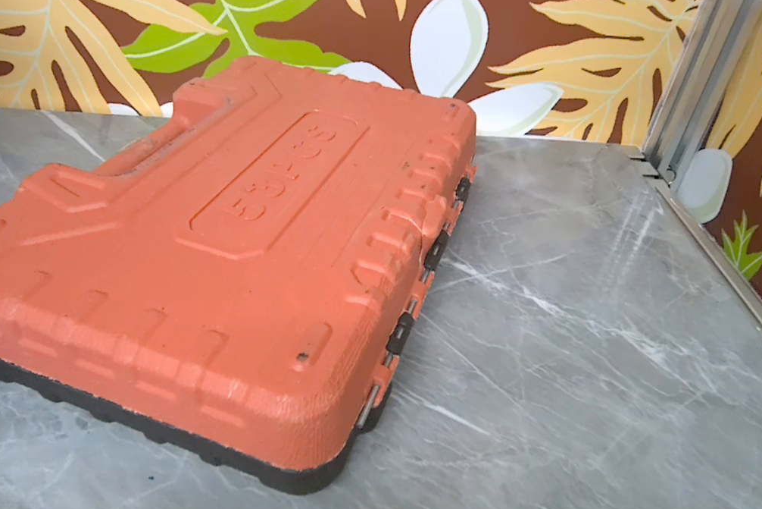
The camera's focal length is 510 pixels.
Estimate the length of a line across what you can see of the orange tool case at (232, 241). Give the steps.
Real size ~ 19.3 cm
Edge pixels: (43, 167), (419, 315)
Apparent size = sqrt((419 - 43)**2 + (315 - 167)**2) = 404 px
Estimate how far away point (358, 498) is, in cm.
20.5
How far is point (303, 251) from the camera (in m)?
0.22
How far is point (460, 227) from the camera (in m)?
0.35
